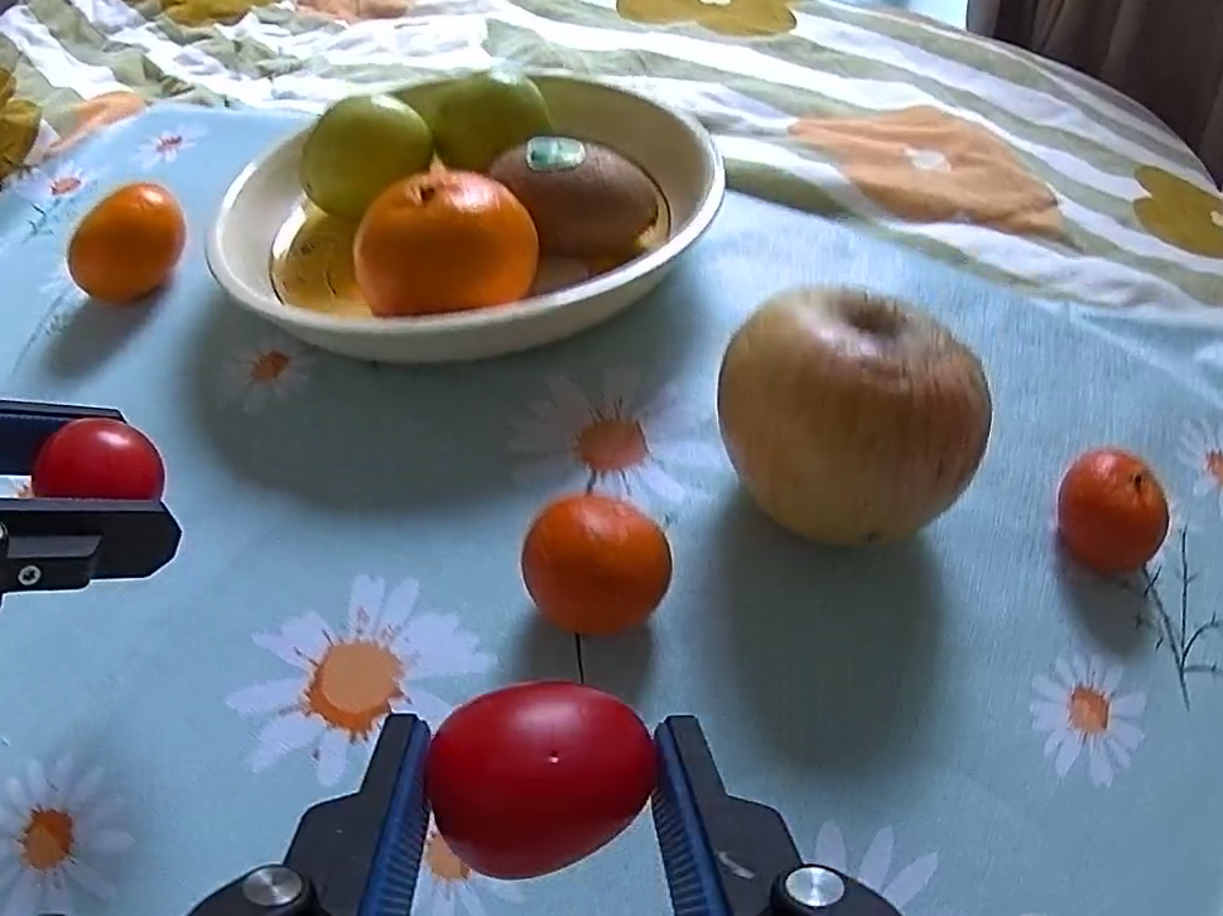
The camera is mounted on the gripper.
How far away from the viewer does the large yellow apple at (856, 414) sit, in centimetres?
16.1 centimetres.
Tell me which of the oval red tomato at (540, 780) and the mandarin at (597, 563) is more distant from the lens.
The farther one is the mandarin.
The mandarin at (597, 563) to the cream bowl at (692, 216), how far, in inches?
5.6 inches
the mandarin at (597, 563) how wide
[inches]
roughly 1.4 inches
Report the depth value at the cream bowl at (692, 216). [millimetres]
The camera is 247 millimetres from the cream bowl at (692, 216).
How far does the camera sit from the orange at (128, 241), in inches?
Maybe 10.7 inches.
